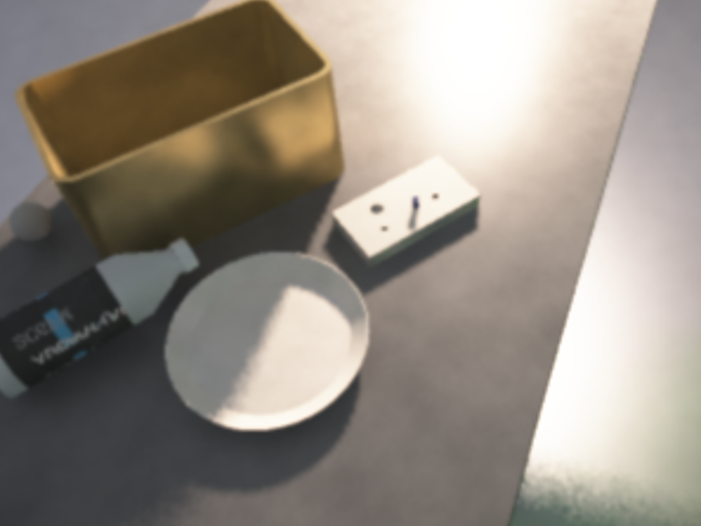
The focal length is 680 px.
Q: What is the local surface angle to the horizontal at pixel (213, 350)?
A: ~0 deg
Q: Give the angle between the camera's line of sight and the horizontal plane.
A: ~53 deg
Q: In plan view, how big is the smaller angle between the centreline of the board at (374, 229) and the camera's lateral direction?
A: ~32 deg
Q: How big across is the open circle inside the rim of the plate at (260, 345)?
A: ~17.7 cm
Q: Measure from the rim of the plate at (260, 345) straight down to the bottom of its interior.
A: ~1.3 cm
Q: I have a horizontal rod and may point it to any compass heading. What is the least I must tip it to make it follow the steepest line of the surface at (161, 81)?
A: ~90 deg
